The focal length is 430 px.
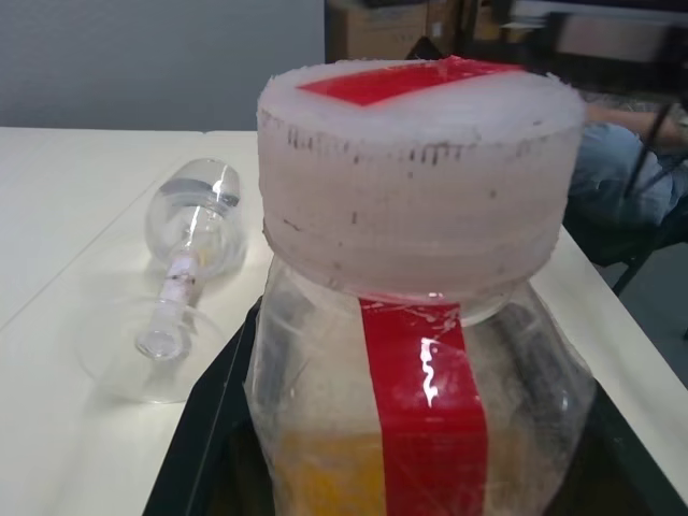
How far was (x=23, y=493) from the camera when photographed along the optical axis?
190 millimetres

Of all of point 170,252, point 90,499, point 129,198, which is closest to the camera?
point 90,499

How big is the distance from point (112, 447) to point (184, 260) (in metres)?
0.115

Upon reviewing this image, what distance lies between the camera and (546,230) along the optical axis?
0.207 feet

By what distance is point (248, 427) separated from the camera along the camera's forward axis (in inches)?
2.45

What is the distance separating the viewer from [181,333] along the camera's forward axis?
225 millimetres

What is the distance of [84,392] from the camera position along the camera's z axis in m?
0.234

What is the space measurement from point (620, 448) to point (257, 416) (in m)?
0.055

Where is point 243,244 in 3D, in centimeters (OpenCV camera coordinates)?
(-8.3, -1.2, 35.4)

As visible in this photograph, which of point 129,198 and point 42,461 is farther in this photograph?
point 129,198

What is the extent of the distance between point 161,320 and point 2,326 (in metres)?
0.140

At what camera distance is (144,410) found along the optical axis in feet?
0.745

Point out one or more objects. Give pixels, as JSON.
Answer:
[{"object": "wine glass", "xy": [187, 275]}]

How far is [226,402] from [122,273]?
0.984 feet

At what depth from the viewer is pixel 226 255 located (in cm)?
30.8

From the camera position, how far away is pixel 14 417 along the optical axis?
22.0 cm

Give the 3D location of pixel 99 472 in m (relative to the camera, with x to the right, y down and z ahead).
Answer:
(-0.116, 0.102, 0.199)

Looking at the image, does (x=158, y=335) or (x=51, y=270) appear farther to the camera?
(x=51, y=270)
